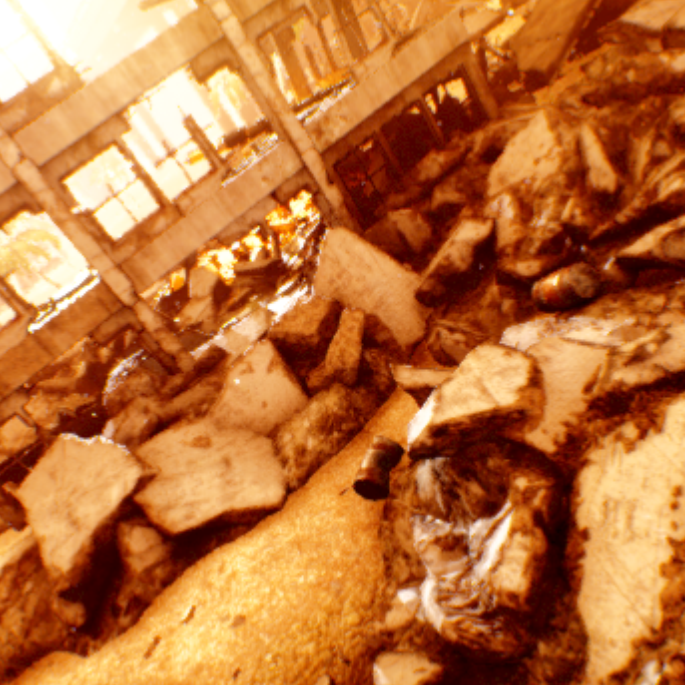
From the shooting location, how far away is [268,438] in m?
11.9

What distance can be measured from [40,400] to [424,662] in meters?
16.0

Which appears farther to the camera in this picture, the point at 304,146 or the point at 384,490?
the point at 304,146

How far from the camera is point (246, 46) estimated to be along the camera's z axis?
1344 cm

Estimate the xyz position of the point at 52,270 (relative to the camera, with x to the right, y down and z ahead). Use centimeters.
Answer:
(-3472, -839, 7604)

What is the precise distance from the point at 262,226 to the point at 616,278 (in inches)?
309

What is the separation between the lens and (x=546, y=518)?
6534 mm

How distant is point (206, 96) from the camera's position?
2735 inches

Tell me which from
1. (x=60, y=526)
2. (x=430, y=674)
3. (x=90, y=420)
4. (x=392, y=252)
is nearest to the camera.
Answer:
(x=430, y=674)

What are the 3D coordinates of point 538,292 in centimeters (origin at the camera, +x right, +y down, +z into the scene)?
(290, -72, 968)

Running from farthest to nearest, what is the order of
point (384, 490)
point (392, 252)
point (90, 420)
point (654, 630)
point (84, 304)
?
point (90, 420)
point (392, 252)
point (84, 304)
point (384, 490)
point (654, 630)

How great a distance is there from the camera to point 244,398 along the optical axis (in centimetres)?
1249

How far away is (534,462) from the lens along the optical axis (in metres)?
7.12

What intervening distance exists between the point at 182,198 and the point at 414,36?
732 cm

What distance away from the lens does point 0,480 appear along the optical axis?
47.0 feet

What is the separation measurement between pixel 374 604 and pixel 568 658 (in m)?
2.75

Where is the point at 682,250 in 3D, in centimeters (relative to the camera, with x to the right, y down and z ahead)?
(436, -116, 845)

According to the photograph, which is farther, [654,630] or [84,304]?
[84,304]

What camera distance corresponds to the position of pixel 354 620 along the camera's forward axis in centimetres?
789

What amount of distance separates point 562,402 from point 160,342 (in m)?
9.06

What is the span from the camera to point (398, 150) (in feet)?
55.3

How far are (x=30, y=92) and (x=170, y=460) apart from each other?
7356mm
